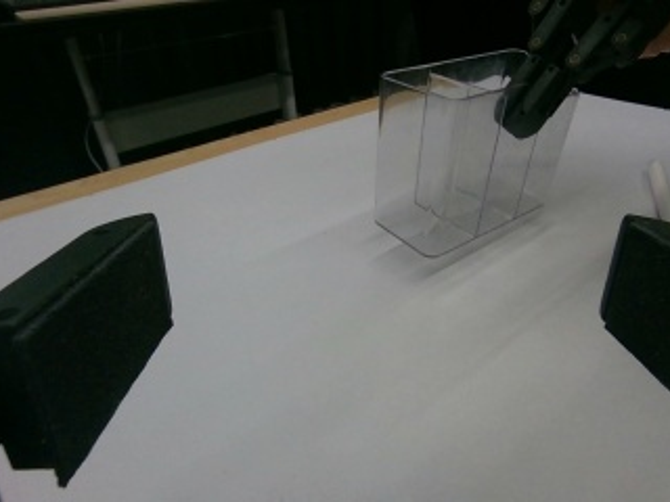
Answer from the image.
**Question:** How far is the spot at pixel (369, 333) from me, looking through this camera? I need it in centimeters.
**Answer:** Around 26.7 cm

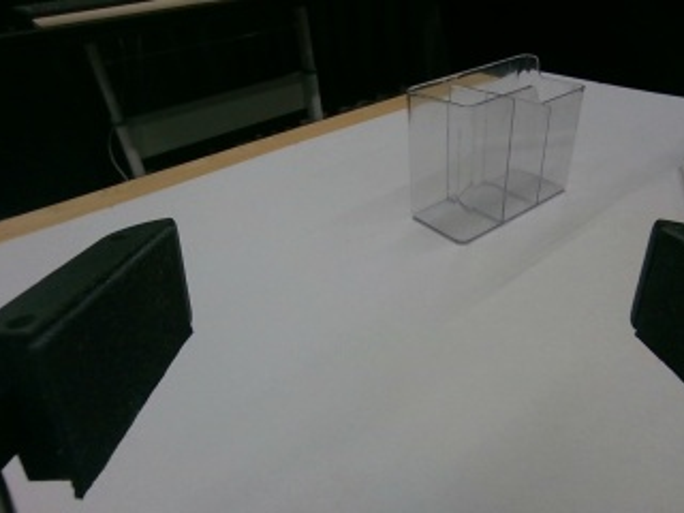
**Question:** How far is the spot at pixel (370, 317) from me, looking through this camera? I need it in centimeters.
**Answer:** Around 28.7 cm

